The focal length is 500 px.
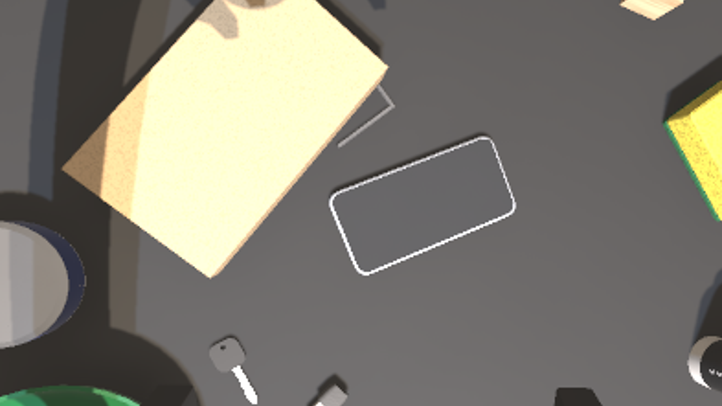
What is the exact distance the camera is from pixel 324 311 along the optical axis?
412 millimetres

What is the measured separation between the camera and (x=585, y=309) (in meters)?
0.434

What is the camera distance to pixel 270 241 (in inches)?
16.18

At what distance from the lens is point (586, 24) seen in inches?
17.57

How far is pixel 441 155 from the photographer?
41.9cm

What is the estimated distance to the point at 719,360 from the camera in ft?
1.339

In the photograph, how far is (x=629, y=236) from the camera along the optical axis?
0.442 meters

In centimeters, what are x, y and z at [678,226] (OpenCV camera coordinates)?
(30.5, 2.3, 44.7)

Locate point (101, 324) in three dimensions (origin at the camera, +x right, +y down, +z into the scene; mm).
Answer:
(-192, 93, 396)

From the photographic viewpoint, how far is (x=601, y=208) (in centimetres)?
44.0
